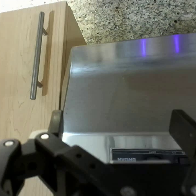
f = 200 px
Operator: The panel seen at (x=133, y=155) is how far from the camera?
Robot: About 34cm.
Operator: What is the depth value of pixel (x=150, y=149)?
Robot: About 33cm.
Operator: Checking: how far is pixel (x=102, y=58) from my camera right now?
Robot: About 24cm.
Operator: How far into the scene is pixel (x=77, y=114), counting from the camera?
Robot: About 32cm.
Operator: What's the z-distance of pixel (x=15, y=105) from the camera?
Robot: About 41cm.
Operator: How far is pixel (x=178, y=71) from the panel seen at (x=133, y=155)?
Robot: About 16cm.
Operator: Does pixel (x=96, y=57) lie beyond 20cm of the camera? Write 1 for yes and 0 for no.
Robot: 1
